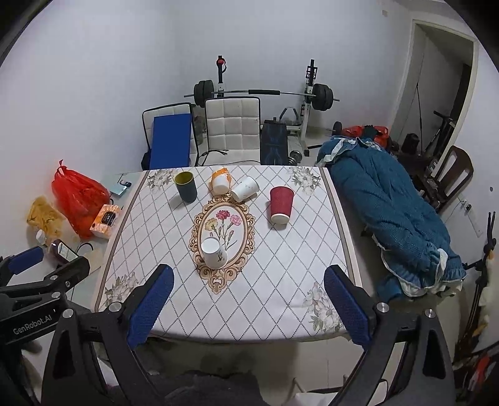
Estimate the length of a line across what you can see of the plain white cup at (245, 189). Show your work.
True size: about 9.6 cm
Endpoints: (233, 199), (256, 181)
Size in pixels = sqrt((256 - 233)^2 + (199 - 181)^2) = 29 px
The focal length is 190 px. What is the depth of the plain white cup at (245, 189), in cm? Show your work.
Depth = focal length * true size / size in pixels = 190 * 9.6 / 29 = 62.9 cm
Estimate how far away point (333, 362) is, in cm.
79.5
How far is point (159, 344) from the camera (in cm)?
87.0
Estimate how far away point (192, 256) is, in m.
0.547
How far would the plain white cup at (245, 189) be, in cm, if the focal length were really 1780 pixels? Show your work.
Depth = focal length * true size / size in pixels = 1780 * 9.6 / 29 = 589.2 cm
